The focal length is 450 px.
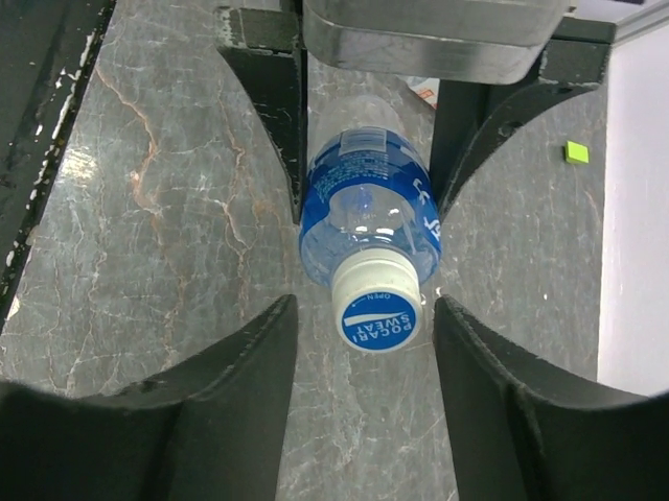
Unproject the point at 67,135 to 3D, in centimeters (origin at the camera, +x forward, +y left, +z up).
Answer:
(30.6, 17.3, 7.5)

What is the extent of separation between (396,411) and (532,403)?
394mm

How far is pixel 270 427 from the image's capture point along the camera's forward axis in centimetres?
10.6

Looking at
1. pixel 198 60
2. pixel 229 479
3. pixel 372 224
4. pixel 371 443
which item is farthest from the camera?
pixel 371 443

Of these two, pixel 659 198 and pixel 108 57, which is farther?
pixel 659 198

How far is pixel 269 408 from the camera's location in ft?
0.340

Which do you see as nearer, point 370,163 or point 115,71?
point 370,163

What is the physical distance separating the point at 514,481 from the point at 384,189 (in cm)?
12.7

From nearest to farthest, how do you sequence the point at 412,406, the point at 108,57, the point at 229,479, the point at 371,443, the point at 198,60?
1. the point at 229,479
2. the point at 108,57
3. the point at 198,60
4. the point at 371,443
5. the point at 412,406

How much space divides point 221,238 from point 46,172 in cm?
11.7

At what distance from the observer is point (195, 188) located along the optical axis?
1.139 ft

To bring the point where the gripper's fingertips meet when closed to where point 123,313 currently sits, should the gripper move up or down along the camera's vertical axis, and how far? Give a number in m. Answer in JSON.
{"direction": "down", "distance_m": 0.025}

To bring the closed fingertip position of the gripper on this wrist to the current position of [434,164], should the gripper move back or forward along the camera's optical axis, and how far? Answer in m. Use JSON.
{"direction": "forward", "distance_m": 0.063}

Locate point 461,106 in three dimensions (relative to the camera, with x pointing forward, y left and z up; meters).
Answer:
(0.179, -0.052, 0.058)

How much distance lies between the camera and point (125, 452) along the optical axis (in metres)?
0.051

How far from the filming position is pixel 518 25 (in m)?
0.068

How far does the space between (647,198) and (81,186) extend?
0.753 meters

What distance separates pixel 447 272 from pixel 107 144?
337 mm

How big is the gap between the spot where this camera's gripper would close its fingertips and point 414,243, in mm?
40

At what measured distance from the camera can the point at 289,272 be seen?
1.254 feet

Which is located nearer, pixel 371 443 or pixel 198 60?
pixel 198 60

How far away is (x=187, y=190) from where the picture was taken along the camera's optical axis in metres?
0.344

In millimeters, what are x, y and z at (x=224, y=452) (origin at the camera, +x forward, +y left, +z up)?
(73, 17, -32)

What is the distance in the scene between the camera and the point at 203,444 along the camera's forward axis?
6.5cm

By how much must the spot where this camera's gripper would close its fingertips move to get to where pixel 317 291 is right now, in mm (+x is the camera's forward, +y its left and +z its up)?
(246, 25, -19)

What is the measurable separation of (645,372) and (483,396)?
0.696m

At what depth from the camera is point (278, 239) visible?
0.379 metres
